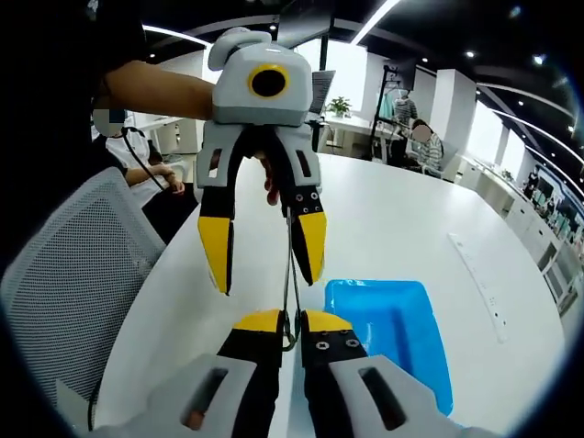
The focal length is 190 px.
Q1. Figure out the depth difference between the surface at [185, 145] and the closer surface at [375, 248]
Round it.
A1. About 2.64 metres further away.

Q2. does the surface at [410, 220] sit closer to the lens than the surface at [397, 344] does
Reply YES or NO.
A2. NO.

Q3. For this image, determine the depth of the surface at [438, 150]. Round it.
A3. I'd say 1.54 metres.

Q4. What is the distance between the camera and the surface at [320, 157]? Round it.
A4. It's about 0.68 metres away.

